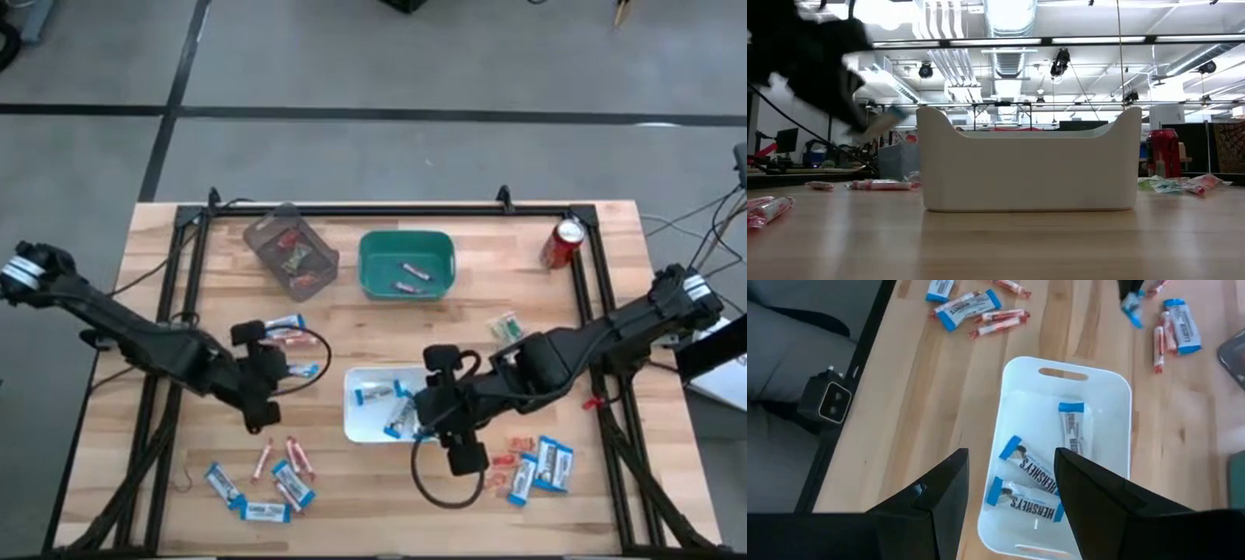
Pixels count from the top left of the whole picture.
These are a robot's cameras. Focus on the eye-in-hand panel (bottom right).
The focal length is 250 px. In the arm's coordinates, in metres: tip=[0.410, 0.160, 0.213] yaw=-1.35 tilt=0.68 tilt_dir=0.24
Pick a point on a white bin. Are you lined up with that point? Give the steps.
White bin: pixel (1105, 428)
Going straight down, the gripper lands at: (1006, 486)
Gap right in the image ≈ 0.122 m
Gap up in the image ≈ 0.068 m
Image right, in the arm's axes = (cos(yaw), sin(yaw)) = (cos(-1.35), sin(-1.35)) = (0.219, -0.976)
Image up, in the arm's axes = (-sin(yaw), cos(yaw)) = (0.976, 0.219)
Move = gap right * image right + gap up * image up = 0.122 * (0.219, -0.976) + 0.068 * (0.976, 0.219) = (0.093, -0.104) m
Target = tip + move = (0.410, 0.160) + (0.093, -0.104) = (0.503, 0.056) m
Distance to move = sqrt(0.093^2 + (-0.104)^2) = 0.140 m
Lined up (within 0.02 m)? 0.140 >= 0.02, so no
